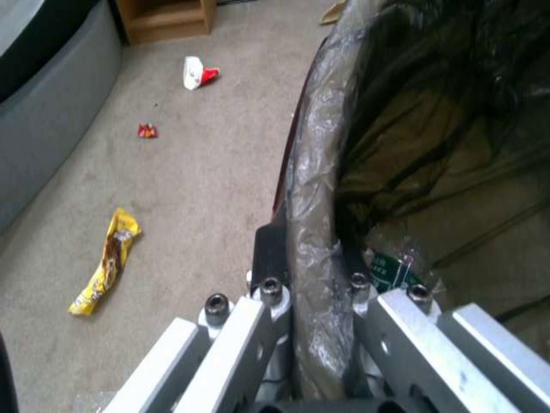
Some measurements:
### pixel (47,24) or the yellow-brown snack wrapper located at (106,261) nearer to camera
Format: JSON
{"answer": "yellow-brown snack wrapper located at (106,261)"}

### Say the depth of the crushed red-and-white paper cup located at (197,72). Give it in cm. Format: JSON
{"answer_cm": 107.5}

### Not the pixel distance, the real one: how far is the yellow-brown snack wrapper located at (106,261) from pixel (185,312)? Give it in cm. Format: JSON
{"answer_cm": 22.8}

### how far the small red scrap located at (147,131) from the crushed red-and-white paper cup located at (197,72)
Give it in cm. Format: JSON
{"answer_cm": 27.6}

### What's the camera depth reading for the small red scrap located at (147,131)? Give it in cm. Format: JSON
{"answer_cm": 93.7}

### Is pixel (195,263) less than 90 cm away from where the picture was taken? Format: JSON
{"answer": true}

### More than 300 cm between the camera and pixel (211,40)? Format: JSON
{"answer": false}

